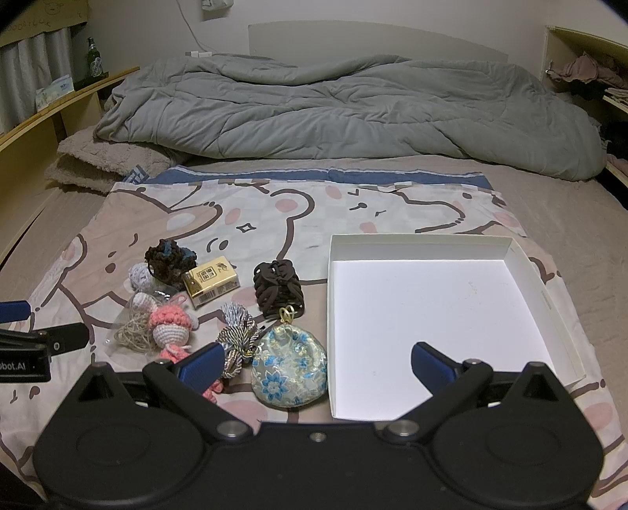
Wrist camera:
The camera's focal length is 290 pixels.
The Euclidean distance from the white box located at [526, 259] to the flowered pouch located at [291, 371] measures 15 inches.
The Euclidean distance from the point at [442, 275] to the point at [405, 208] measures 7 inches.
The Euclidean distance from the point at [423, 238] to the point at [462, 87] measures 32 inches.
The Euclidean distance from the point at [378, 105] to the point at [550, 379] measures 34 inches.
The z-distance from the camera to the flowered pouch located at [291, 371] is 12 inches.
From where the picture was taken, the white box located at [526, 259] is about 15 inches away.
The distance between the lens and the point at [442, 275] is 17 inches.
